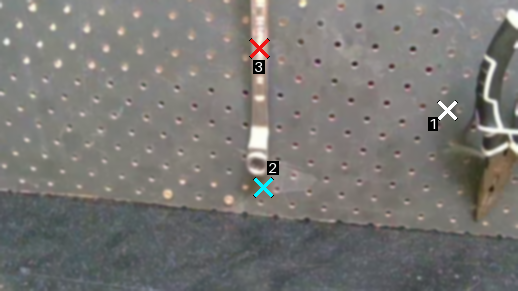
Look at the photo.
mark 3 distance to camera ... 32.4 cm.
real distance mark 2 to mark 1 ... 15.3 cm.
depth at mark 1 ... 32.3 cm.
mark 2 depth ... 37.4 cm.
